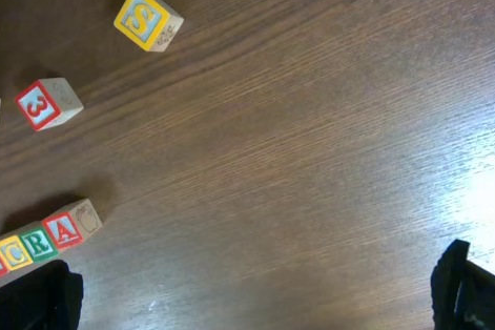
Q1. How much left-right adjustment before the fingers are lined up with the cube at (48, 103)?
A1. Around 145 millimetres to the left.

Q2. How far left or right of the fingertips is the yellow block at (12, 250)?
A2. For the yellow block at (12, 250): 205 millimetres to the left.

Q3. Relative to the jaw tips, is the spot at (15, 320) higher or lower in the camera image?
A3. The spot at (15, 320) is lower in the camera image.

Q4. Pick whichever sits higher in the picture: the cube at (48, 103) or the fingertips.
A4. In the picture, the cube at (48, 103) appears higher than the fingertips.

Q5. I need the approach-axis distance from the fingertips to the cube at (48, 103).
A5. Looks like 178 millimetres.

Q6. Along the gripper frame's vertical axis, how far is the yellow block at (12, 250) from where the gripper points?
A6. In the gripper frame, the vertical correction needed to align with the yellow block at (12, 250) is 132 millimetres down.

